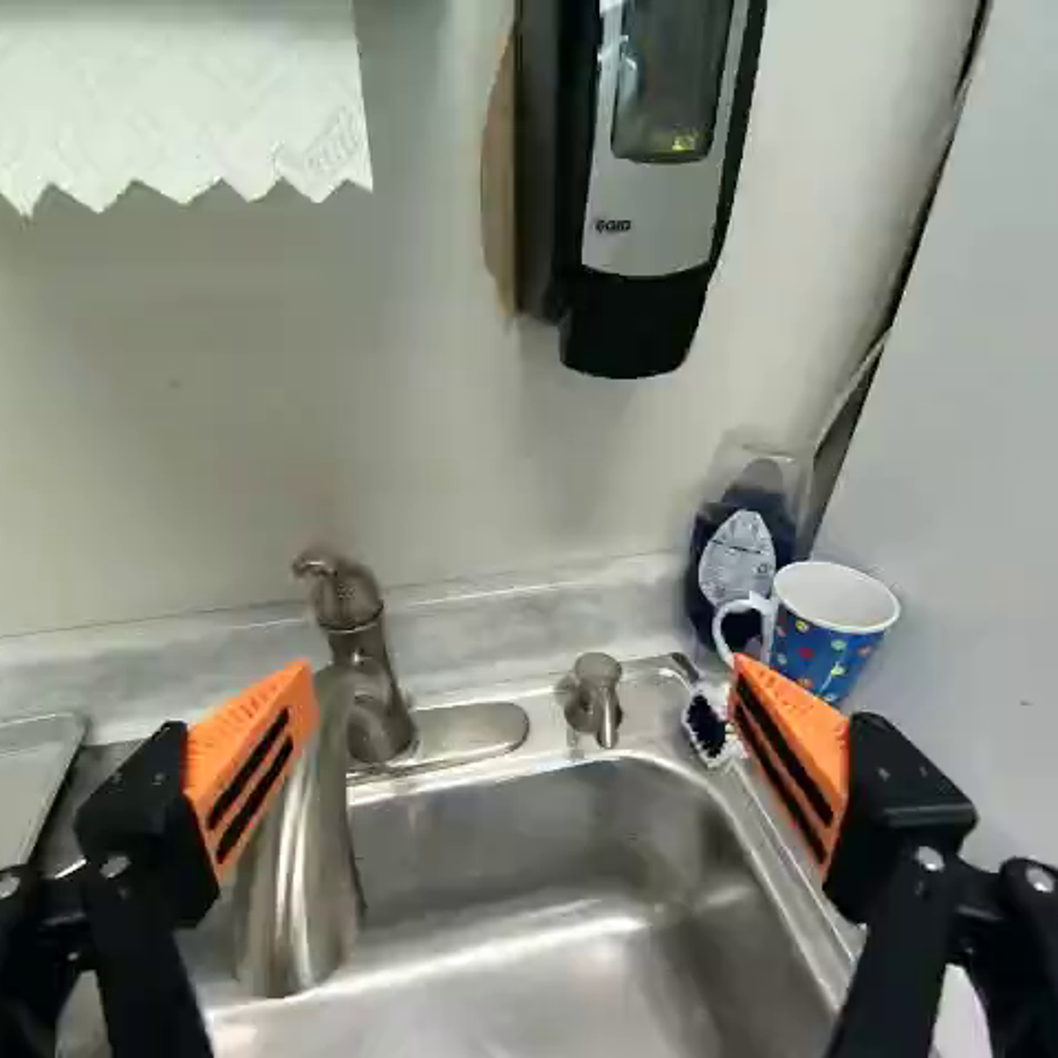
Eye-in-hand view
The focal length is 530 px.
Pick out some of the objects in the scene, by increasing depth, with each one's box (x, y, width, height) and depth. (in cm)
1. metal faucet: [234, 547, 183, 451]; 19.9 cm
2. black soap dispenser: [516, 0, 249, 379]; 26.1 cm
3. blue patterned mug: [712, 560, 187, 145]; 39.8 cm
4. scrub brush: [681, 688, 62, 81]; 44.3 cm
5. dish soap bottle: [683, 434, 126, 216]; 44.6 cm
6. stainless steel sink: [183, 659, 666, 399]; 51.5 cm

